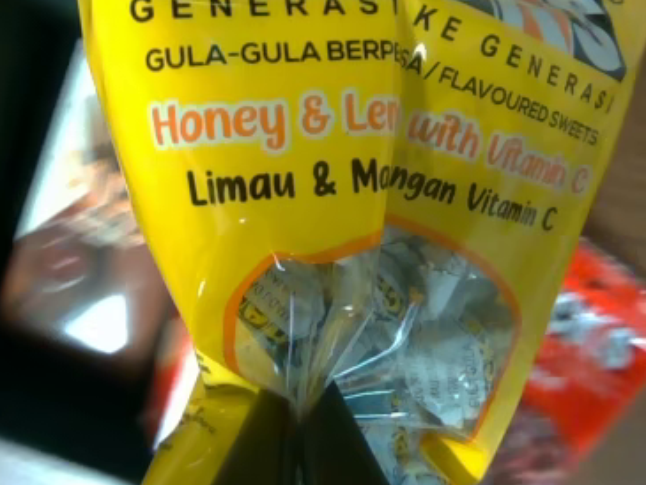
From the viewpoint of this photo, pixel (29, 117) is 269mm away.
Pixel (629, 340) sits 290mm from the camera.
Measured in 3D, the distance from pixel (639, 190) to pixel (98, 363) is 281mm.
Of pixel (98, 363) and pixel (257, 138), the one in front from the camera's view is pixel (257, 138).
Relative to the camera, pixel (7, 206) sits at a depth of 277mm.
